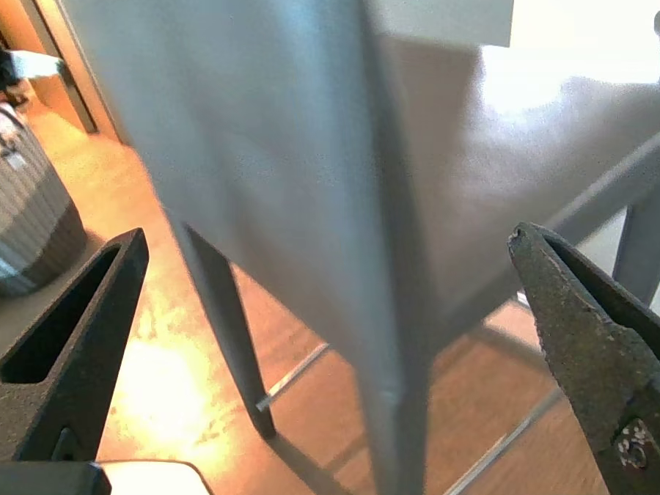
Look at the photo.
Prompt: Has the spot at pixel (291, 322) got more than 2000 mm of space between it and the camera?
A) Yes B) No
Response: B

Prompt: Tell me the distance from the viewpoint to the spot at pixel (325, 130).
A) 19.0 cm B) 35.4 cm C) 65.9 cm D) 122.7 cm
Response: A

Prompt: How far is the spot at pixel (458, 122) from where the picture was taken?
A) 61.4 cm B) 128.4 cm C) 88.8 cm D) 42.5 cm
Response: D

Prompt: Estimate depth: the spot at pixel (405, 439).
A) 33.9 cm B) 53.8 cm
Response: A

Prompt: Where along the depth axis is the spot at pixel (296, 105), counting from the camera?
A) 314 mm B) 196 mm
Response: B

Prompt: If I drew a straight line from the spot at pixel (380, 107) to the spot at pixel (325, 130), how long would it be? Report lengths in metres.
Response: 0.023 m

